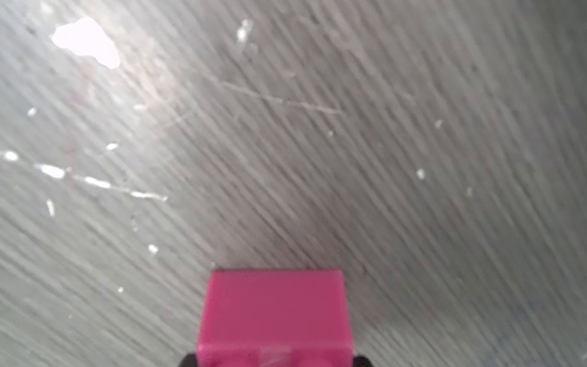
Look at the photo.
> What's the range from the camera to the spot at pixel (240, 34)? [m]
0.069 metres, roughly.
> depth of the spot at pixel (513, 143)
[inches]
3.2 inches, roughly.
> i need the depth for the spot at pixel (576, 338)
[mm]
The spot at pixel (576, 338) sits about 114 millimetres away.
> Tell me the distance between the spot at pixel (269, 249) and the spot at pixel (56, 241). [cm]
Around 4.9 centimetres.
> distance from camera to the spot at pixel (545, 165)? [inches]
Depth: 3.3 inches.
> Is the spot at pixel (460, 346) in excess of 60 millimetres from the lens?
Yes.
